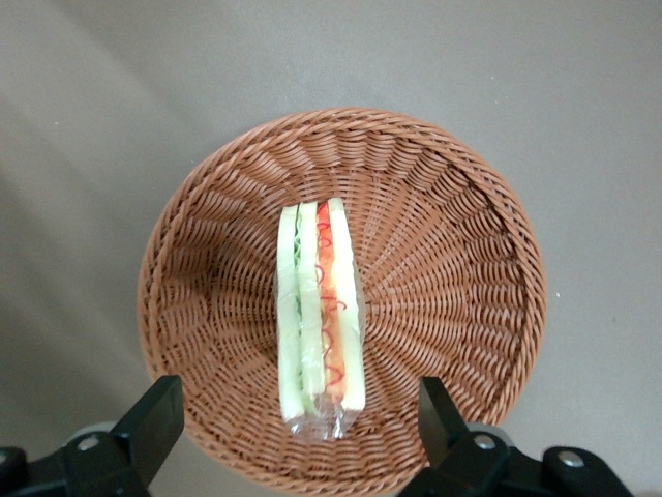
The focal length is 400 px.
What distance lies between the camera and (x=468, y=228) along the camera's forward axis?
313 mm

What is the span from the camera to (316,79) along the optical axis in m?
0.307

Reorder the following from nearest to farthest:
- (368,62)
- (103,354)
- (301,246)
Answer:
(301,246)
(368,62)
(103,354)

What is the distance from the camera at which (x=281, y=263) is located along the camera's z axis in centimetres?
26.9

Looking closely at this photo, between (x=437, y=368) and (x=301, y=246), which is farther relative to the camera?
(x=437, y=368)

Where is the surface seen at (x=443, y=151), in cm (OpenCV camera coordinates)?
(7.3, -6.8, 26.7)

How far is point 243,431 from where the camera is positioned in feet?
1.039

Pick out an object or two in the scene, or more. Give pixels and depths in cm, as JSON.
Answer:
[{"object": "sandwich", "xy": [320, 322], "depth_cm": 24.0}, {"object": "basket", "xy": [456, 258], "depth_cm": 32.8}]

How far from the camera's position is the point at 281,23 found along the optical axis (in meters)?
0.297

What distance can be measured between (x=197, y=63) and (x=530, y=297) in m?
0.300

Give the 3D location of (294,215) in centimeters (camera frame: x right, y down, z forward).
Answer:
(-2.9, -2.7, 29.0)

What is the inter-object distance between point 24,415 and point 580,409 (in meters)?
0.499

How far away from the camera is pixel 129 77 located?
0.973 ft

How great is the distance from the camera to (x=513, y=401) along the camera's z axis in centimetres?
30.4

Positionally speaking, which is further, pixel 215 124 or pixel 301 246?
pixel 215 124

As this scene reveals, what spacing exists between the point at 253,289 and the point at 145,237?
97mm

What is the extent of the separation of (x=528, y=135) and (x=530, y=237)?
0.098 meters

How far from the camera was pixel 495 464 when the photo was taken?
0.313ft
